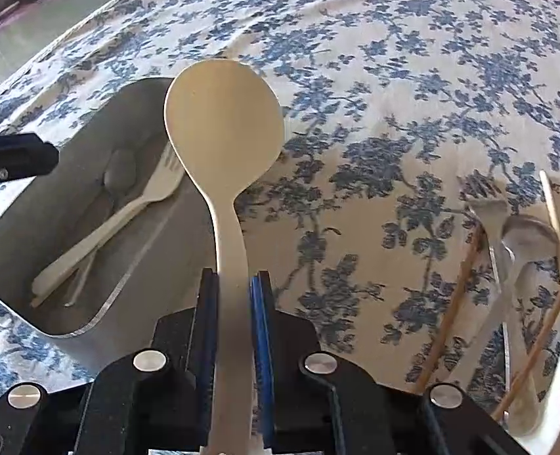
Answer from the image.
> Looking at this photo, what's the depth of pixel (x=555, y=135)?
[A] 169 mm
[B] 277 mm
[B]
> Identify whichever of pixel (x=193, y=245) and pixel (x=516, y=423) lies farther from the camera.
[A] pixel (x=516, y=423)
[B] pixel (x=193, y=245)
[B]
> Estimate the distance from the camera to pixel (x=471, y=381).
[A] 391 mm
[B] 842 mm
[C] 181 mm
[D] 84 mm
[C]
> From this vantage point, how far off is pixel (x=267, y=339)?
[A] 144 mm
[B] 93 mm
[C] 60 mm
[B]
> If I'm looking through this camera, how far away is pixel (x=274, y=267)?
[A] 428 mm
[B] 136 mm
[C] 77 mm
[D] 242 mm
[D]
> Please report the distance between the lens and pixel (x=489, y=201).
[A] 163 mm
[B] 348 mm
[C] 238 mm
[D] 111 mm
[C]
> Judging from the image, how far is pixel (x=555, y=135) from pixel (x=489, y=201)?
[A] 168 mm
[B] 120 mm
[C] 86 mm
[B]
